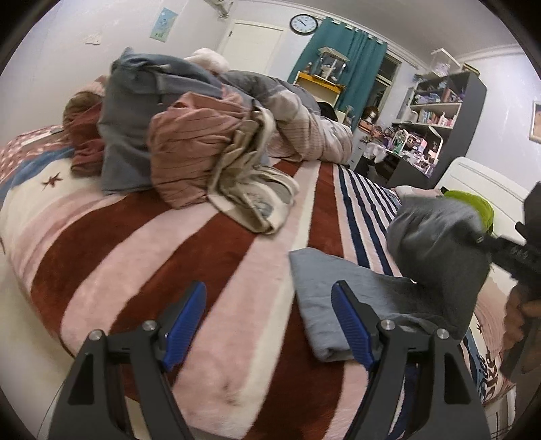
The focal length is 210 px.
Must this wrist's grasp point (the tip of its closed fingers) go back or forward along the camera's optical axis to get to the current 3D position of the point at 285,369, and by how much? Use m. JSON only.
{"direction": "forward", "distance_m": 0.028}

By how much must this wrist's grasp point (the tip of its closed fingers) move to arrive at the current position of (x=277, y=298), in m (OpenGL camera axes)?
(0.009, -0.044, -0.094)

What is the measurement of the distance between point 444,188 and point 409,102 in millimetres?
1686

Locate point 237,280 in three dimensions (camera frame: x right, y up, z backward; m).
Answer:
(-0.035, -0.058, -0.224)

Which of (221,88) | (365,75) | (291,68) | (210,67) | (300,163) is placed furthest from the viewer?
(291,68)

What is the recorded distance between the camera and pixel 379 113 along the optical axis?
95.71 inches

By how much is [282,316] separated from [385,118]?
3.294 metres

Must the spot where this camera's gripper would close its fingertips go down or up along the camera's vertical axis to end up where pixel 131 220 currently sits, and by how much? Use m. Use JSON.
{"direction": "up", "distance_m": 0.044}

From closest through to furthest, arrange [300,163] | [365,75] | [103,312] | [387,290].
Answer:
[103,312], [387,290], [300,163], [365,75]

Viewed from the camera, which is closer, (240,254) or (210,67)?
(240,254)

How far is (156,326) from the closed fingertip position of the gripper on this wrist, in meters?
0.077

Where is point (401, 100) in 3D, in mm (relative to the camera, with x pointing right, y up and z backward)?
(1983, 1913, -2192)

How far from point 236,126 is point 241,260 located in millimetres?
227

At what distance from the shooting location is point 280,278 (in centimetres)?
25.3

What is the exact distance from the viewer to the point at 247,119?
0.314 meters

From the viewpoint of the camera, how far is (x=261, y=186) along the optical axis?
34.6cm

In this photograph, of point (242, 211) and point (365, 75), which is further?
point (365, 75)

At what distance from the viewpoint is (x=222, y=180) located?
0.349m

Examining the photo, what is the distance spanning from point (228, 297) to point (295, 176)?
52.5 cm

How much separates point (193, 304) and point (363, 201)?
819 millimetres

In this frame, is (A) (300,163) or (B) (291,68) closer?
(A) (300,163)

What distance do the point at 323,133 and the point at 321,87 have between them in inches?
82.93

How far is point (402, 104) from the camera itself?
218.9 centimetres

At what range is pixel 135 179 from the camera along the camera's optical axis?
0.265 meters

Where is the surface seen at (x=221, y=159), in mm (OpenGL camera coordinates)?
(-78, 113, -321)

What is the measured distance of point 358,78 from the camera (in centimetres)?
213.6

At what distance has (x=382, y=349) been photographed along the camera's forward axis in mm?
61
